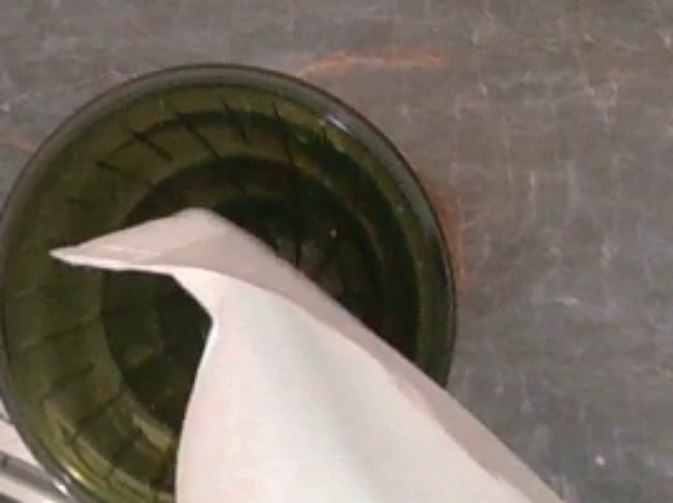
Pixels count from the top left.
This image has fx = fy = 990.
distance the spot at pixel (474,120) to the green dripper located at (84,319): 18.0 centimetres.
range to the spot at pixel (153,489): 22.8 centimetres.
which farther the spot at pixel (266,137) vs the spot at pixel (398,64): The spot at pixel (398,64).
